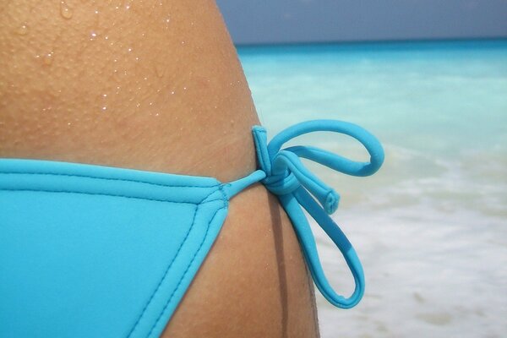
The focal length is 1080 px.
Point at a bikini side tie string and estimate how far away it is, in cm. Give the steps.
Pixel: (311, 188)
Edges: (299, 123), (343, 308)
Span in the image = √((343 − 299)² + (308 − 123)²) = 190 px
Actual span ≈ 10.5 cm
Distance = focal length × actual span / span in the image = 1080 × 10.5 / 190 = 59.7 cm
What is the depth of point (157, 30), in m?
0.561
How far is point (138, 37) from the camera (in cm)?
55.4
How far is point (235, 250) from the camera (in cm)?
56.0
